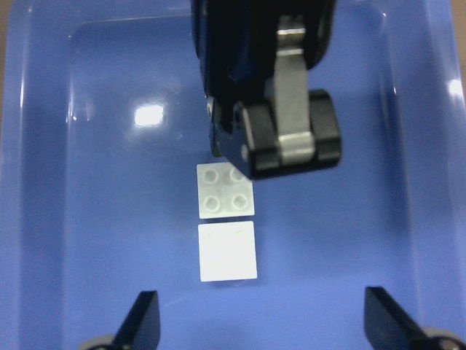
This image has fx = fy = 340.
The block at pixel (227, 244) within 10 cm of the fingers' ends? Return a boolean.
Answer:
True
